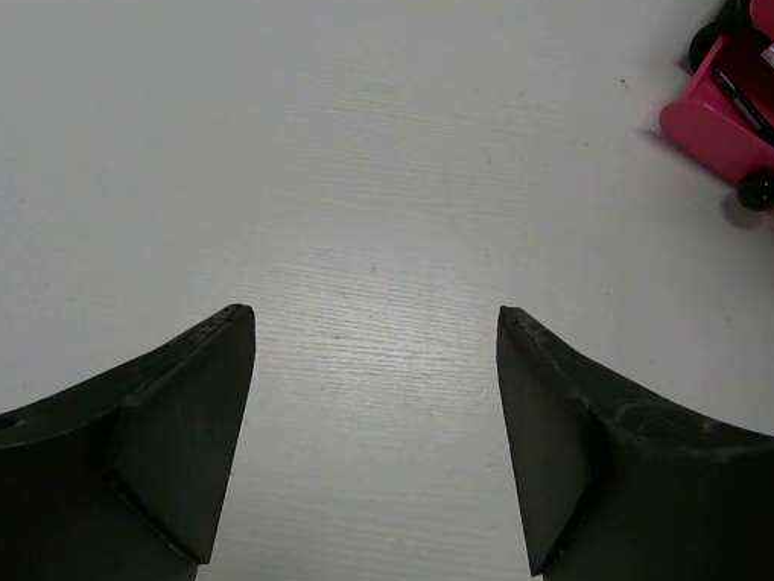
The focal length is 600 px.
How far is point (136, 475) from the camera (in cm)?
8.4
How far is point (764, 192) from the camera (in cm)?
42.0
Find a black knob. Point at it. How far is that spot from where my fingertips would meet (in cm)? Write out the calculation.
Where the fingertips would meet: at (373, 319), depth ≈ 14.9 cm
Black knob: at (762, 186), depth ≈ 42.0 cm
Ahead = object depth − fingertip depth = 42.0 − 14.9 = 27.1 cm
Right of the fingertips ≈ 26.7 cm
Down from the fingertips ≈ -6.4 cm
Total distance = √(ahead² + right² + down²) = √(27.1² + 26.7² + (-6.4)²) = 38.6 cm
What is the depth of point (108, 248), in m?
0.379
